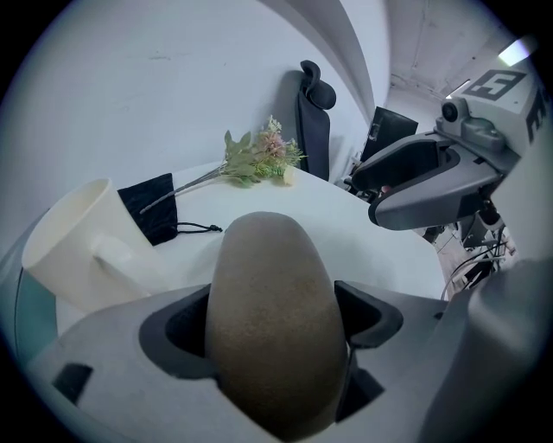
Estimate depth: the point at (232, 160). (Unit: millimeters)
231mm

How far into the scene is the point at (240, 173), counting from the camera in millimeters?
238mm

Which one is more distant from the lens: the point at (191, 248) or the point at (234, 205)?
the point at (234, 205)

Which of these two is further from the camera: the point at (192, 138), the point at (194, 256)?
the point at (192, 138)

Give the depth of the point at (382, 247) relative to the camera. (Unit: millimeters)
175mm

